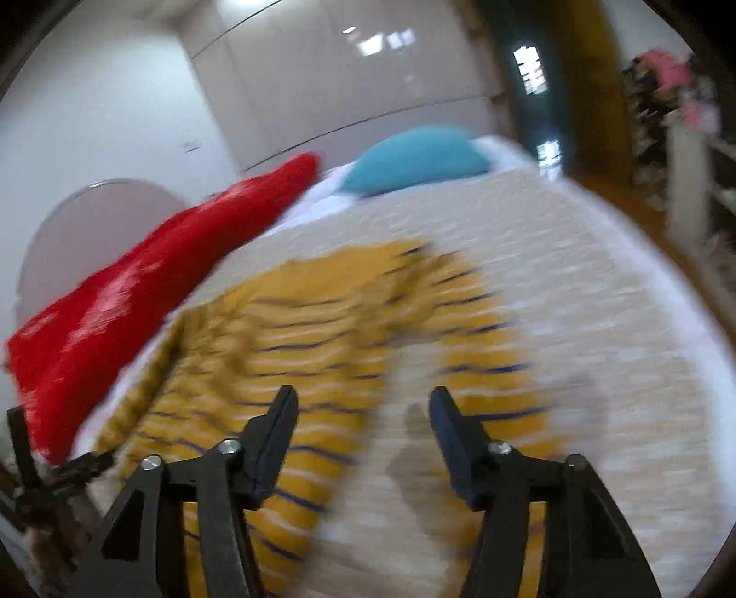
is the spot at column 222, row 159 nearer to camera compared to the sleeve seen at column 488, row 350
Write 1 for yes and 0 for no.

0

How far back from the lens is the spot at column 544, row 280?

28.4 centimeters

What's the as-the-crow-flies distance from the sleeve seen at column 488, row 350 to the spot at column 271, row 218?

89.8 centimeters

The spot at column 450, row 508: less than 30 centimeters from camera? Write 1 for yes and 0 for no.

1

